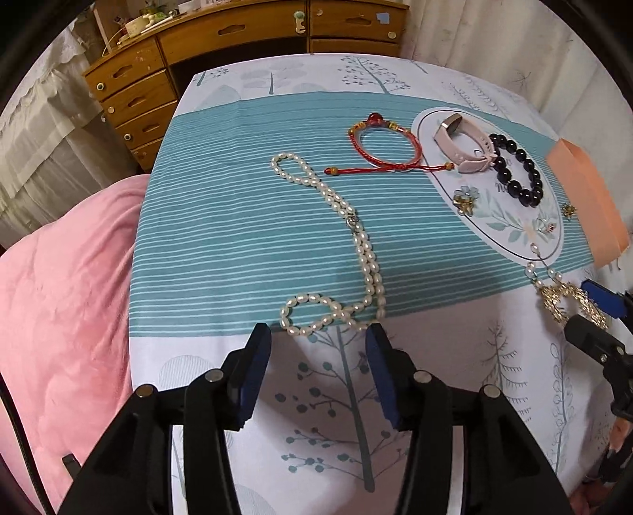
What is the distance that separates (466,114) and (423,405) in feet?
1.021

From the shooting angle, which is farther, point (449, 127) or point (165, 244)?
point (449, 127)

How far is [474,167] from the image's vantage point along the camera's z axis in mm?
162

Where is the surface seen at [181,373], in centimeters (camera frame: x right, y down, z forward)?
(-7.8, 6.1, 11.8)

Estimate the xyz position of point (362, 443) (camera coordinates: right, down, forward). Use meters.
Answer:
(0.026, 0.095, 0.106)

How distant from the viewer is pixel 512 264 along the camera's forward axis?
14.2 cm

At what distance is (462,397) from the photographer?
66 mm

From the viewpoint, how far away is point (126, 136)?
26.73 inches

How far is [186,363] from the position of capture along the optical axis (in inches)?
4.72

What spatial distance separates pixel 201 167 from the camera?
168 millimetres

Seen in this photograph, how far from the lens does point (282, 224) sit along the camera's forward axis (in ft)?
0.490

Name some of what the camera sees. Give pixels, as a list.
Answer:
- long pearl necklace (359, 245)
- pink quilt (67, 297)

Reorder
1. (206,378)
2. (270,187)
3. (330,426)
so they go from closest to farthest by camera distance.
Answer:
(206,378), (330,426), (270,187)

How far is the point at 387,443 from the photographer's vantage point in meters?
0.105

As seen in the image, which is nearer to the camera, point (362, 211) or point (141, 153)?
point (362, 211)

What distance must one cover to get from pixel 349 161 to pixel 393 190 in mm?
40

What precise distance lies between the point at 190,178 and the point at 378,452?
0.745ft

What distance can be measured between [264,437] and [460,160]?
0.245 m
